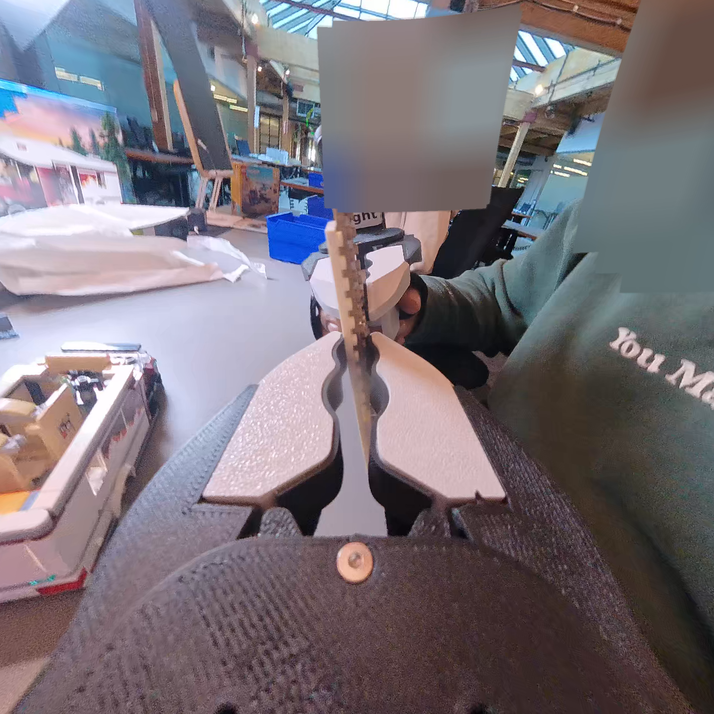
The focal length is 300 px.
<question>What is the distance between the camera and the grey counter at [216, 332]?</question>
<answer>around 39.1 cm</answer>
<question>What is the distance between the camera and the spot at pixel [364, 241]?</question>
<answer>around 23.6 cm</answer>
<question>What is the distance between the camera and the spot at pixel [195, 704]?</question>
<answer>around 3.7 cm</answer>
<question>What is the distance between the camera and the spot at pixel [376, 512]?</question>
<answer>around 22.1 cm</answer>
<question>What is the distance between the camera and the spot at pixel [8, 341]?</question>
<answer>around 30.4 cm</answer>
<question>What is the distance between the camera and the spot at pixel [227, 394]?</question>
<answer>around 29.8 cm</answer>
